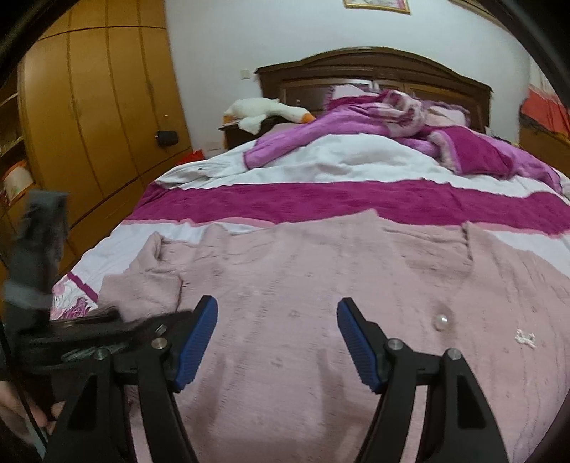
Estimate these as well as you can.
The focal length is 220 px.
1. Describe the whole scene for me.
This is a bedroom with a bed that has a dark wooden headboard and purple and white floral bedding. A beige-grey cloth with button-like spots is spread across the front, with black gripper parts with blue rings in front of it. A tall wooden cabinet stands on the left, and a white and orange soft toy lies near the headboard.
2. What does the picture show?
It shows a robotic or hand-held gripper in front of a beige-grey cloth spread out on a bed in a bedroom.
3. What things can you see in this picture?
There is a bed with a dark wooden headboard, purple and white floral bedding, a beige-grey cloth, a soft toy, a tall wooden cabinet and a black gripper with blue rings.
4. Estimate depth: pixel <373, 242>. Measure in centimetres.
24.8 cm
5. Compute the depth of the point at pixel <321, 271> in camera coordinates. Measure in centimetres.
23.6 cm
